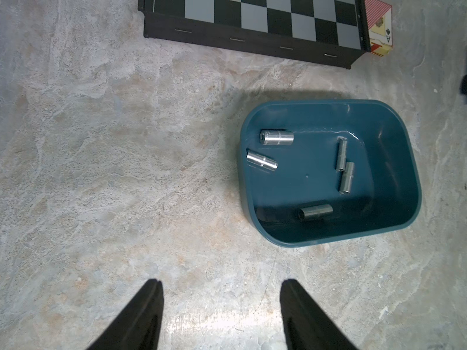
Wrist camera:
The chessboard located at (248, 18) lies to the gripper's right.
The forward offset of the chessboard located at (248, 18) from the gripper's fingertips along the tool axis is 289 mm.
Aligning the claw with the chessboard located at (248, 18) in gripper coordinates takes 38 mm right and 153 mm up.
